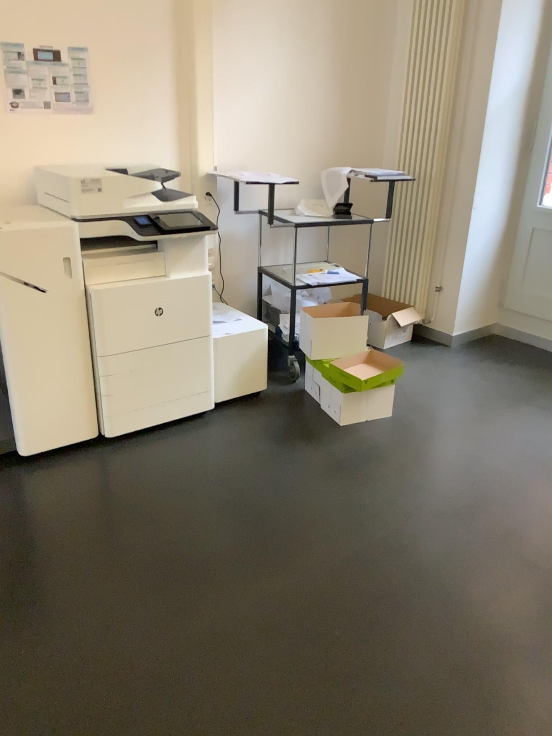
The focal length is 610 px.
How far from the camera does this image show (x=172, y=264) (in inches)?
110

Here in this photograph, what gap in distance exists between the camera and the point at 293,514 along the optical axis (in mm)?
2391

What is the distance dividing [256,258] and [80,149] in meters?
1.25

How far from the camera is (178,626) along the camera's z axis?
185cm

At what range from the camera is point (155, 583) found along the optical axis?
6.61 feet

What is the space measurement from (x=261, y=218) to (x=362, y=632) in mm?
2606

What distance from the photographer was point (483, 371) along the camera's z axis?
3.78 meters

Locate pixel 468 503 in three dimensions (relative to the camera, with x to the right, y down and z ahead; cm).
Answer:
(79, 58, 247)

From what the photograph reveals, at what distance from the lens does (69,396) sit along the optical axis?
267cm

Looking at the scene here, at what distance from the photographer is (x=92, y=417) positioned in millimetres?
2764

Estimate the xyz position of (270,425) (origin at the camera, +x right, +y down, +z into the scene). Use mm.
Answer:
(-23, 332, 3084)

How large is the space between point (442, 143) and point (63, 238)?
248 centimetres

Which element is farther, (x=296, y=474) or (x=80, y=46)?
(x=80, y=46)

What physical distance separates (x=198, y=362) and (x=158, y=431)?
0.39 meters

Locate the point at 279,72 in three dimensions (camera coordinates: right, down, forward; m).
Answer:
(0.02, -1.71, 3.62)

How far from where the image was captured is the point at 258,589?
200cm

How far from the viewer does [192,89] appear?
3.27m

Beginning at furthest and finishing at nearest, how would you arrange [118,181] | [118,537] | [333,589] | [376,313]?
[376,313] → [118,181] → [118,537] → [333,589]

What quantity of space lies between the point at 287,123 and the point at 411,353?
166 centimetres

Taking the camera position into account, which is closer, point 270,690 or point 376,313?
point 270,690

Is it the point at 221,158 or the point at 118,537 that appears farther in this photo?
the point at 221,158

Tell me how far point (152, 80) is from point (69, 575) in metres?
2.46

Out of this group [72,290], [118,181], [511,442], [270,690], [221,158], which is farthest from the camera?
[221,158]
